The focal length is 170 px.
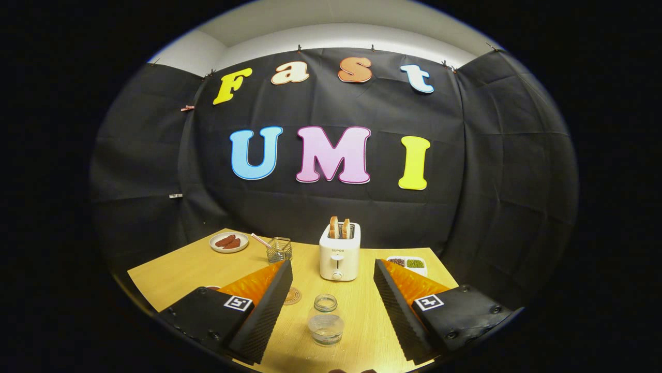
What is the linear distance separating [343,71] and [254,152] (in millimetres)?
708

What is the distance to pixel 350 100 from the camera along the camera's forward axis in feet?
2.376

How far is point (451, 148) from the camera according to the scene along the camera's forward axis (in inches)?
27.71

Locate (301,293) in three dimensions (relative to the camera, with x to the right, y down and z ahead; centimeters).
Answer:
(-9.5, 32.4, 39.5)

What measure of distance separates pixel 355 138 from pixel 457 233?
0.797 meters

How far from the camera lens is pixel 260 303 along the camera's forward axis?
70mm

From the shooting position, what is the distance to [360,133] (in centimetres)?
73.7

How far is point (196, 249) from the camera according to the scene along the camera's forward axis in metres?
0.543

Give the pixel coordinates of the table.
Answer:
(176, 269)

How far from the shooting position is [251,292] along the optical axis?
81 millimetres

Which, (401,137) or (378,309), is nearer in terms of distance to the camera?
(378,309)

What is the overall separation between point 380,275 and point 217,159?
1.046 m

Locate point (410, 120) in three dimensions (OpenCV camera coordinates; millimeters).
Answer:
(376, -415, 710)

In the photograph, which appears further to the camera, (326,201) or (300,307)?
(326,201)

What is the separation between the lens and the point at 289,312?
308 mm

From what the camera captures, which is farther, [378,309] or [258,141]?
[258,141]

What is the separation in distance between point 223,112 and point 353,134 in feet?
2.750

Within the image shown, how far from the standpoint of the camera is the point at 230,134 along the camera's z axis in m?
0.785
